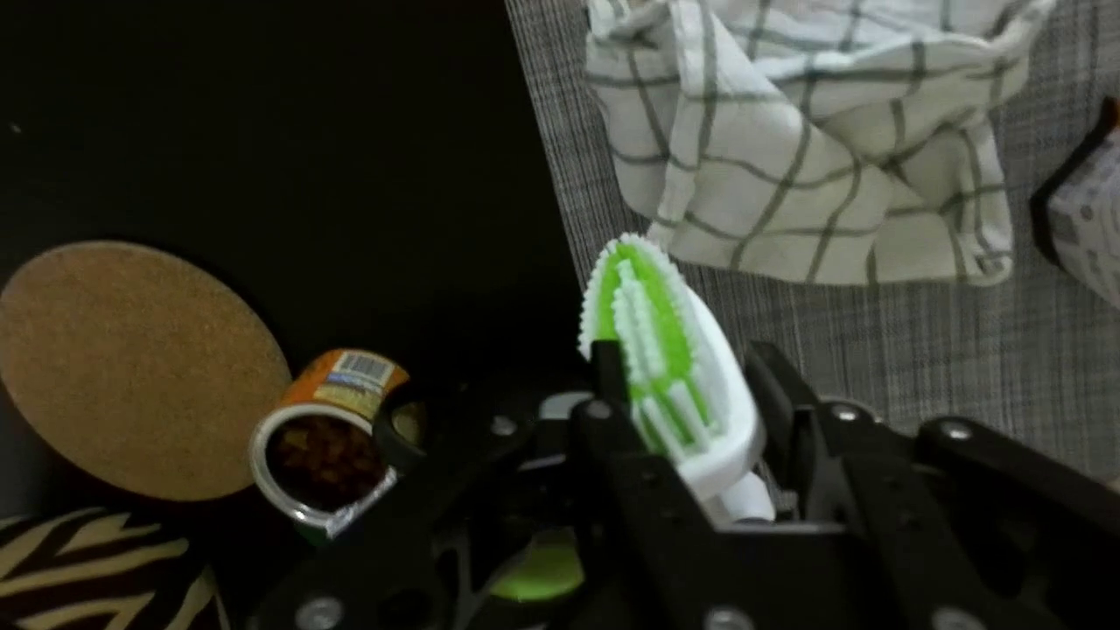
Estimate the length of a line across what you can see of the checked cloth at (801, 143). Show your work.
Actual size ≈ 19.0 cm
Endpoints: (610, 143), (996, 143)
Apparent size = 996 − 610 = 386 px
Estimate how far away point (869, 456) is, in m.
0.105
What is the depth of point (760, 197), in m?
0.270
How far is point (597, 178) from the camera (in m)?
0.340
